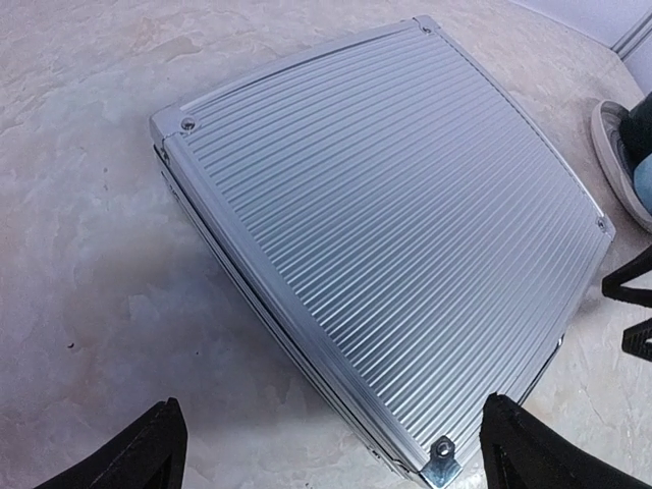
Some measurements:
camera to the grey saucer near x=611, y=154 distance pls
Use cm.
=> 29 cm
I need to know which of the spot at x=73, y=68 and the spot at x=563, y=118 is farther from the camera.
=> the spot at x=563, y=118
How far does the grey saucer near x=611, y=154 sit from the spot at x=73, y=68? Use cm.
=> 51 cm
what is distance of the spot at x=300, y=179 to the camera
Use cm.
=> 15 cm
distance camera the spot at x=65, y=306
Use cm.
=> 16 cm
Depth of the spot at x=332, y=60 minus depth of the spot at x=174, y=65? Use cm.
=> -6 cm
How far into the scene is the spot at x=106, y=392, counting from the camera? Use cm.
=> 15 cm
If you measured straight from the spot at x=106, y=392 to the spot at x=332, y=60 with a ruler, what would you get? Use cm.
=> 21 cm
